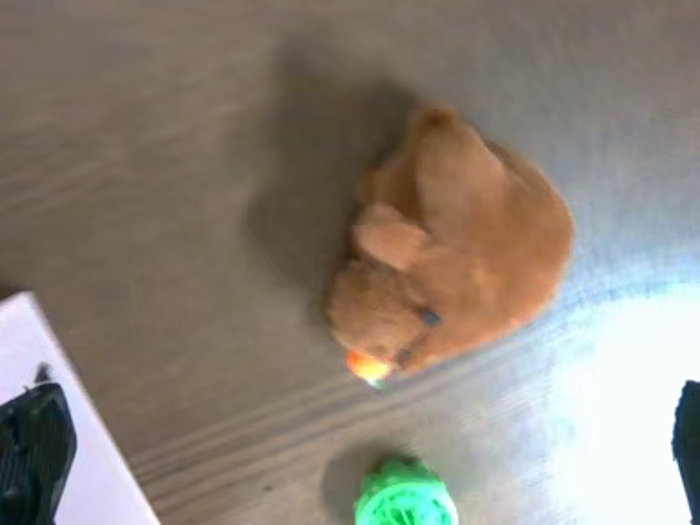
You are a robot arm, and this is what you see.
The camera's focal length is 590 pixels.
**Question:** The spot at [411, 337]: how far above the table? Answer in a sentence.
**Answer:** It's 6.2 centimetres up.

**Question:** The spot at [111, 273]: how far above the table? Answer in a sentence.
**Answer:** Its height is 0.0 centimetres.

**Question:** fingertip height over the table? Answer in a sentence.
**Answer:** I'd estimate 20.3 centimetres.

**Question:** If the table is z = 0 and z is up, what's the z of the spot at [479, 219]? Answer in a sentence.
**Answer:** Its height is 7.8 centimetres.

